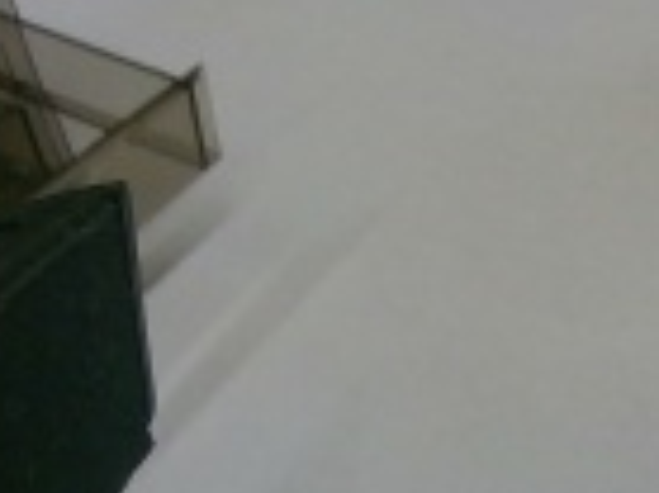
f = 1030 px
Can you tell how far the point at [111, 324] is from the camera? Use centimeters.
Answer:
8.6 centimeters
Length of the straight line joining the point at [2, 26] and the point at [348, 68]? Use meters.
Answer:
0.121 meters
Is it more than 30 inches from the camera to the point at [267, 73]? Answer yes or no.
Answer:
no
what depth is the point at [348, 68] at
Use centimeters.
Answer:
37.1 centimeters
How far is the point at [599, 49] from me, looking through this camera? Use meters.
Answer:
0.361 meters
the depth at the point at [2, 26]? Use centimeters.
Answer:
29.2 centimeters
